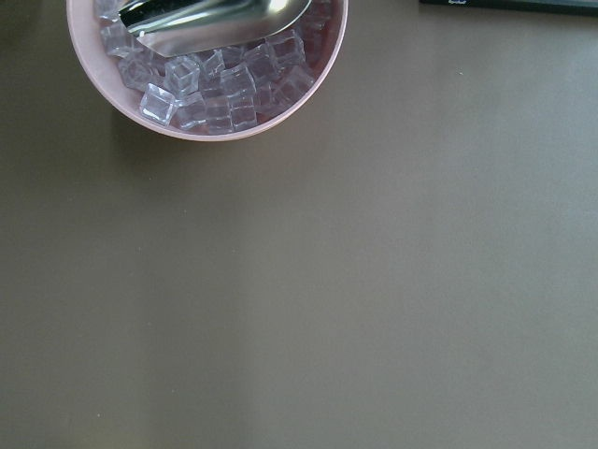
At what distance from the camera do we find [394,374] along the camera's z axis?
401 mm

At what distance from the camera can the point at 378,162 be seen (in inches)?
15.90

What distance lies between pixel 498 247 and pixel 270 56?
26.7cm

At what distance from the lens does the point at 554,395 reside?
403 millimetres

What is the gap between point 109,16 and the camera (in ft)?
1.088

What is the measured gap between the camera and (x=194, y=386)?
39.9cm

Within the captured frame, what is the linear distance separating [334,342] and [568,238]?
240 millimetres

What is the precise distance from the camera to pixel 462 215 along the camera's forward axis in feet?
1.326

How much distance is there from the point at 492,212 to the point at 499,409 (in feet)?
0.602

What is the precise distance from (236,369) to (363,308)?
0.130m

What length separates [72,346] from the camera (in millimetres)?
398

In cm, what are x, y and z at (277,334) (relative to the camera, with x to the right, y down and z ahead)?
(-2.1, 10.3, 40.1)

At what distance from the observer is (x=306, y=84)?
329 millimetres

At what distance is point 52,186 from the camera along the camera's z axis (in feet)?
1.312

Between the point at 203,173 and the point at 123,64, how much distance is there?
0.365ft

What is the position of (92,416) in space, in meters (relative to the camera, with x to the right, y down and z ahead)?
(-0.191, 0.179, 0.398)

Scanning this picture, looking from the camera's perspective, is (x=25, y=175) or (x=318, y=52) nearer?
(x=318, y=52)

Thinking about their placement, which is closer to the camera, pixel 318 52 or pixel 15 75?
pixel 318 52

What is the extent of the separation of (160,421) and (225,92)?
301 millimetres

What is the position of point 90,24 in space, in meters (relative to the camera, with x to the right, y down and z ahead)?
(-0.158, -0.149, 0.324)
